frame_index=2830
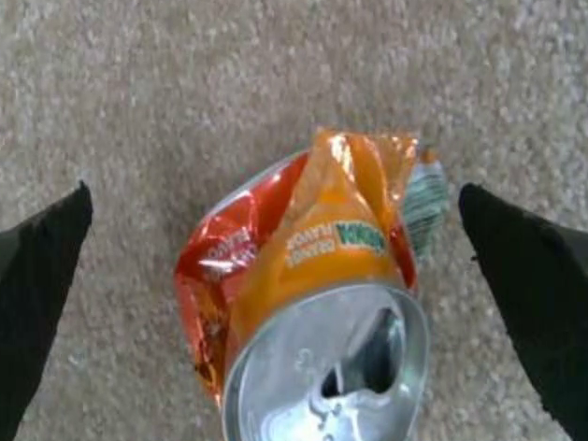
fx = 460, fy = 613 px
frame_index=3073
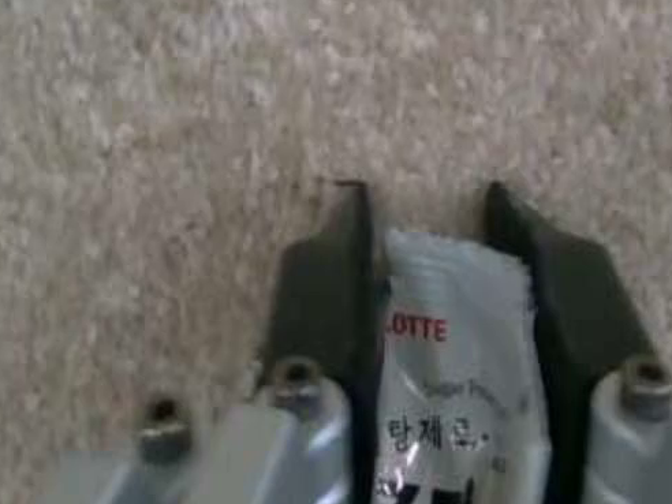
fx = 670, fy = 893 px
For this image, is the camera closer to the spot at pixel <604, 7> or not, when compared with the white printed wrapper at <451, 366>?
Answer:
No
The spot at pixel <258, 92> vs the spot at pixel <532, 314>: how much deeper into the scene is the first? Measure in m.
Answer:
Looks like 0.032 metres.
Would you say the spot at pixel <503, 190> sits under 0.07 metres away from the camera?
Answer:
No
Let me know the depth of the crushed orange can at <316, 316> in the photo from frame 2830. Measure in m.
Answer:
That's 0.105 metres.
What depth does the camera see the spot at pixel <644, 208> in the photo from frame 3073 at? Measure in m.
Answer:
Around 0.127 metres.
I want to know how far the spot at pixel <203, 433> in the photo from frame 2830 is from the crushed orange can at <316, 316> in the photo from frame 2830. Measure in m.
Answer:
It's about 0.071 metres.
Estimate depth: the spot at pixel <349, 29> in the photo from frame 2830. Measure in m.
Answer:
I'd estimate 0.157 metres.
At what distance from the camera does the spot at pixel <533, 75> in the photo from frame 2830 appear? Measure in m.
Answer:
I'd say 0.154 metres.
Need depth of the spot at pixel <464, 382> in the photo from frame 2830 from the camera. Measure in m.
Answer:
It's 0.151 metres away.
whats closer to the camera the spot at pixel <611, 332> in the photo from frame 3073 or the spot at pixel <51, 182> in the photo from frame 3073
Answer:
Going with the spot at pixel <611, 332> in the photo from frame 3073.
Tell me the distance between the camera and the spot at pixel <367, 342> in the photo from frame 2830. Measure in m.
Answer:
The spot at pixel <367, 342> in the photo from frame 2830 sits about 0.113 metres away.
